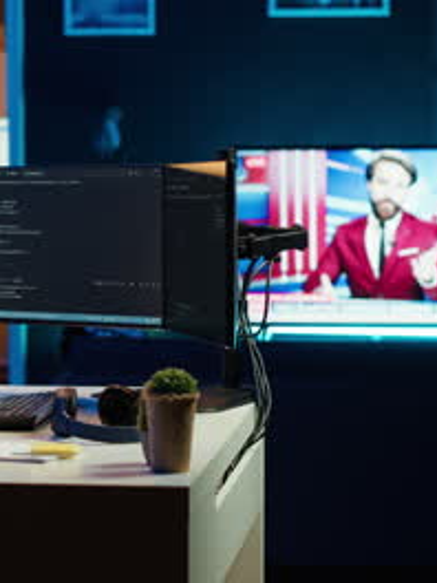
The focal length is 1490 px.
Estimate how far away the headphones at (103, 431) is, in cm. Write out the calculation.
Opposite edges: (49, 419), (139, 429)
Actual span ≈ 15.0 cm
Span in pixels = √((139 - 49)² + (429 - 419)²) = 91 px
Depth = focal length × actual span / span in pixels = 1490 × 15.0 / 91 = 245.6 cm
